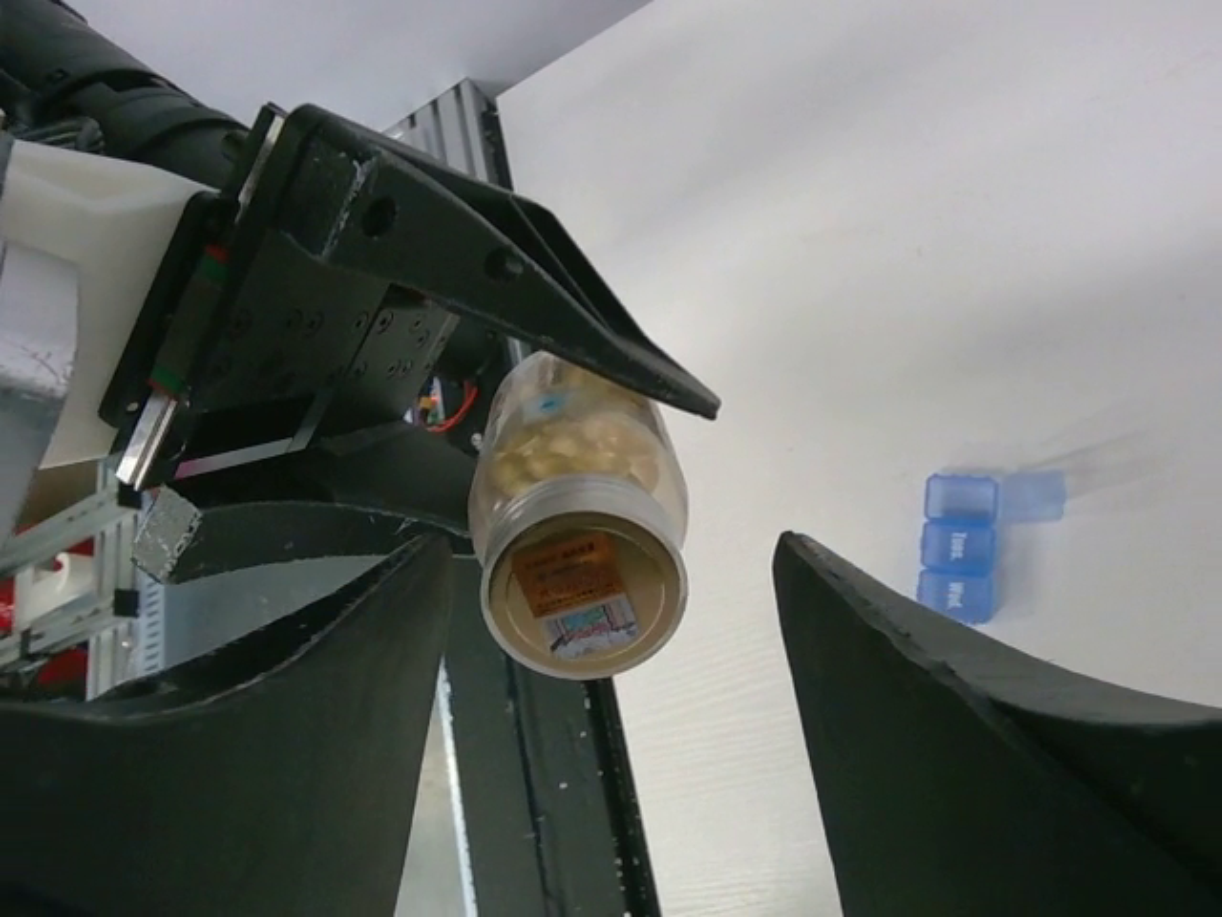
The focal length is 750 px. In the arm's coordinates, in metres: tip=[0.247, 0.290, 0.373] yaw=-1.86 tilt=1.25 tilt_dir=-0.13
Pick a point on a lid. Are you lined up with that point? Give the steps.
Lid: pixel (583, 593)
Going straight down, the gripper lands at: (613, 547)
Error right in the image ≈ -0.004 m
Error up in the image ≈ -0.010 m
Image right, in the arm's axes = (cos(yaw), sin(yaw)) = (cos(-1.86), sin(-1.86)) = (-0.285, -0.958)
Image up, in the arm's axes = (-sin(yaw), cos(yaw)) = (0.958, -0.285)
Move = error right * image right + error up * image up = -0.004 * (-0.285, -0.958) + (-0.010) * (0.958, -0.285) = (-0.008, 0.007) m
Goal = tip + move = (0.247, 0.290) + (-0.008, 0.007) = (0.239, 0.297) m
Distance to move = sqrt((-0.008)^2 + 0.007^2) = 0.011 m
Lined up (within 0.02 m)? 0.011 < 0.02, so yes
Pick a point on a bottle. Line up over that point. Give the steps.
Bottle: pixel (579, 495)
Going straight down, the gripper lands at: (613, 547)
Error right in the image ≈ -0.001 m
Error up in the image ≈ 0.008 m
Image right, in the arm's axes = (cos(yaw), sin(yaw)) = (cos(-1.86), sin(-1.86)) = (-0.285, -0.958)
Image up, in the arm's axes = (-sin(yaw), cos(yaw)) = (0.958, -0.285)
Move = error right * image right + error up * image up = -0.001 * (-0.285, -0.958) + 0.008 * (0.958, -0.285) = (0.008, -0.001) m
Goal = tip + move = (0.247, 0.290) + (0.008, -0.001) = (0.255, 0.289) m
Distance to move = sqrt(0.008^2 + (-0.001)^2) = 0.008 m
Lined up before moving (within 0.02 m)? 0.008 < 0.02, so yes
